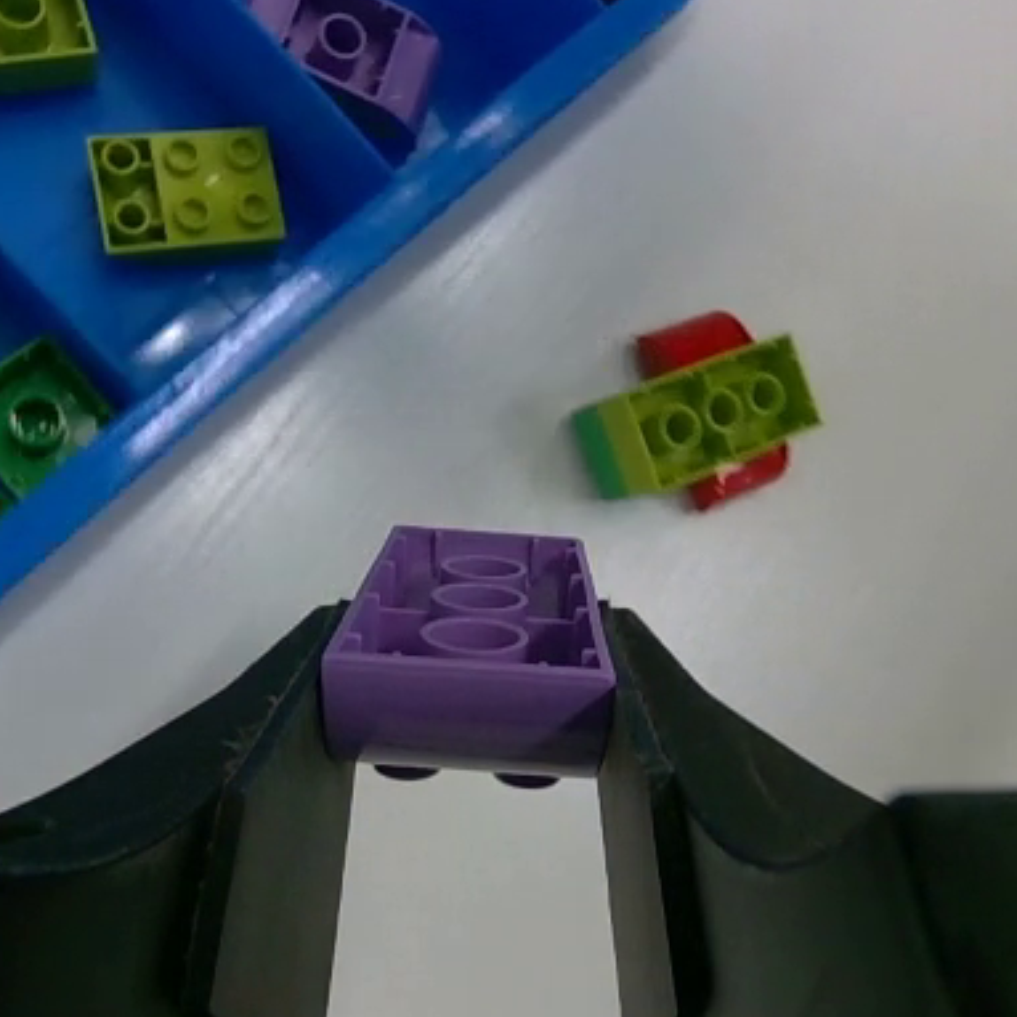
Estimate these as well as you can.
Width-wise, the green brick at 173,192 comes in at thirty-two millimetres.
Of the red lego at 699,338 and the green brick at 173,192, the one farther from the camera is the red lego.
Along its longest axis, the green brick at 173,192 measures forty-eight millimetres.
